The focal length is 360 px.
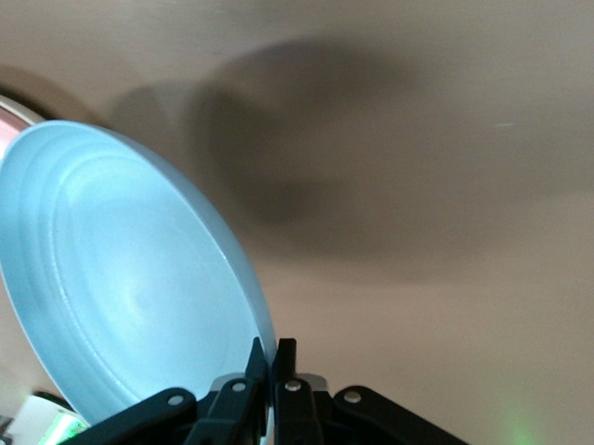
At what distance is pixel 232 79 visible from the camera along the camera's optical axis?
23.1 cm

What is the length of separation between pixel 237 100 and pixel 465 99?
0.141m

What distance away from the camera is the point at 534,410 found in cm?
35.7

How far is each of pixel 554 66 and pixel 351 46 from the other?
104 millimetres

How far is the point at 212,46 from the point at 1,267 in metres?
0.179

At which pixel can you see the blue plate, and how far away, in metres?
(130,278), 0.201 metres

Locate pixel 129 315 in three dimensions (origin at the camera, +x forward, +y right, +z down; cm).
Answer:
(21.3, -10.1, 5.5)

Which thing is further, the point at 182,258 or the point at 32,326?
the point at 32,326

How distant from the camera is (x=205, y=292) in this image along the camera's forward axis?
18.3 cm

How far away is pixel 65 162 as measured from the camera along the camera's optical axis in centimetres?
17.3

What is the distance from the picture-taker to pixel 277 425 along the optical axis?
0.090 m

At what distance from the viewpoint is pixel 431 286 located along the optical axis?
295 millimetres

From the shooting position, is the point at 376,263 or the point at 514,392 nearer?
the point at 376,263

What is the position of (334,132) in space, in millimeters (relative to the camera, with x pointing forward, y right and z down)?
(234, 23, -60)

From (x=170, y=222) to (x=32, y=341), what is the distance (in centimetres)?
13.5

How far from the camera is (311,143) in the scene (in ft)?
0.799

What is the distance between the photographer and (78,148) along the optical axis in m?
0.166

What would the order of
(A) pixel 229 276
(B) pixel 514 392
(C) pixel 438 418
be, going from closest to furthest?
(A) pixel 229 276, (B) pixel 514 392, (C) pixel 438 418
